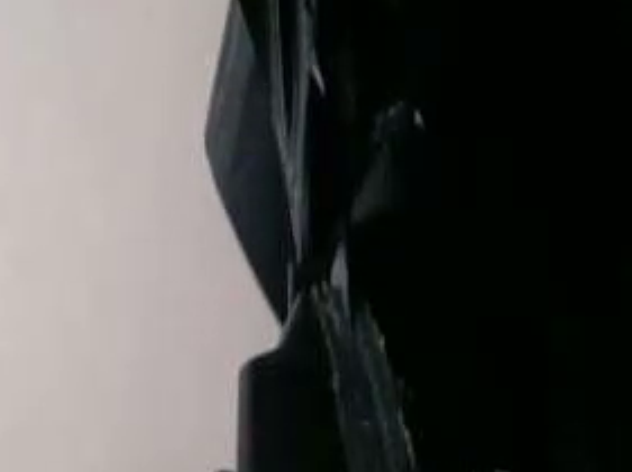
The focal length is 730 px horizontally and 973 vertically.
Query: For this photo, is the spot at pixel x=91, y=153 or the spot at pixel x=64, y=385 closer to the camera?
Result: spot at pixel x=91, y=153
Query: Where along the depth axis is the spot at pixel x=120, y=203, counting from the camera (cm)? No need to be exact.
Result: 41
Query: At what distance from the camera does the spot at pixel x=145, y=93 appear (cm)? No need to be exact.
Result: 38
Query: what depth is the spot at pixel x=165, y=23 at
(in cm) No need to be exact.
Result: 36
Query: camera to the spot at pixel x=91, y=21 distance pls
(in cm) No need to be exact.
Result: 39
Query: How far is the spot at pixel x=185, y=97 from where the picture was taken (cm)? No need to be exact.
Result: 36
